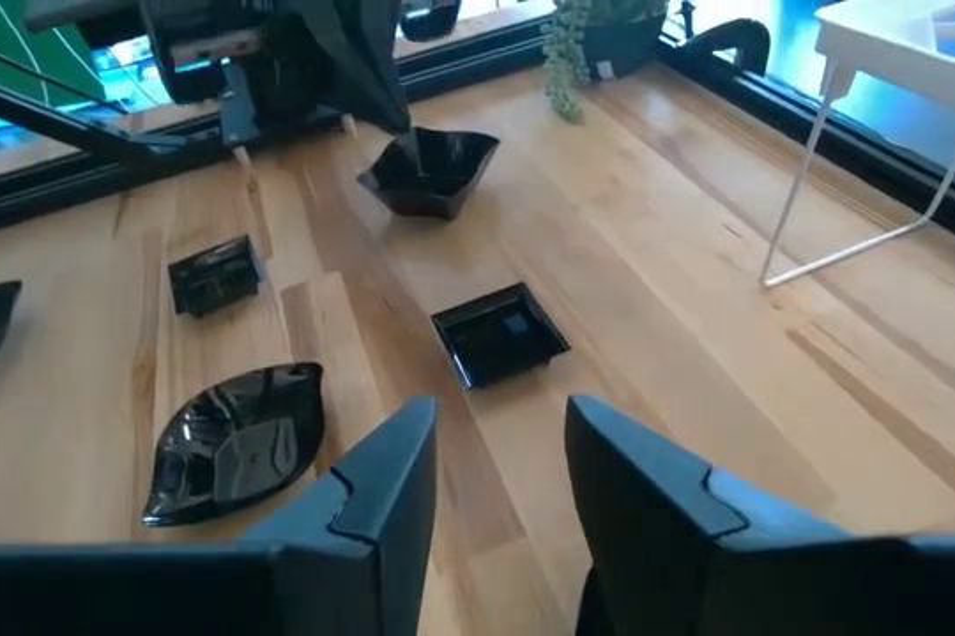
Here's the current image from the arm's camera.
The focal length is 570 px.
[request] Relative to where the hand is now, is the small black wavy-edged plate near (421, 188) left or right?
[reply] Left
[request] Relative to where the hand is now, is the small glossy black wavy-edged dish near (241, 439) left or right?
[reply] Left
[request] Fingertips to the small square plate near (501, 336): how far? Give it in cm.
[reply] 23.0 cm
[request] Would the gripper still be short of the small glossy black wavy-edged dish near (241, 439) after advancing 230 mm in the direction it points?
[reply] Nope
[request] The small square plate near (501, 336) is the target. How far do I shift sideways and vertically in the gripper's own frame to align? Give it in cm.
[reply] 1.8 cm to the right / 7.4 cm down
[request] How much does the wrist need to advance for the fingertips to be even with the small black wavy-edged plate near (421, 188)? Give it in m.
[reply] 0.368 m
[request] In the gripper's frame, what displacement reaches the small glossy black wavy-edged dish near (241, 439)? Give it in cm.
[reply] 12.6 cm to the left / 11.7 cm down / 17.4 cm forward
